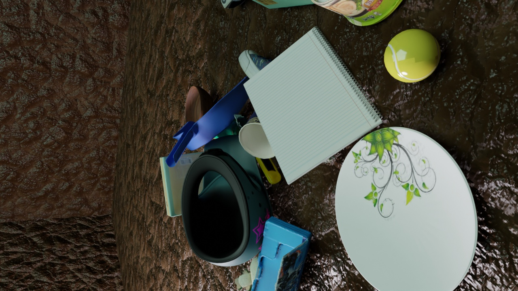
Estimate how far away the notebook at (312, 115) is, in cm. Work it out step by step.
Opposite edges: (273, 59), (336, 153)
Physical span parallel to the image plane ≈ 19.4 cm
Apparent span = √((336 - 273)² + (153 - 59)²) = 113 px
Focal length ≈ 370 px
Depth = focal length × physical span / apparent span = 370 × 19.4 / 113 = 63.5 cm
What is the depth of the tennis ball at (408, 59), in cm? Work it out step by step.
Opposite edges: (383, 55), (440, 55)
Physical span parallel to the image plane ≈ 7.1 cm
Apparent span = 440 - 383 = 57 px
Depth = focal length × physical span / apparent span = 370 × 7.1 / 57 = 46.1 cm
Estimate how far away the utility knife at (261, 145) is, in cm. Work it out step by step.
Opposite edges: (247, 121), (275, 184)
Physical span parallel to the image plane ≈ 14.6 cm
Apparent span = √((275 - 247)² + (184 - 121)²) = 69 px
Depth = focal length × physical span / apparent span = 370 × 14.6 / 69 = 78.3 cm
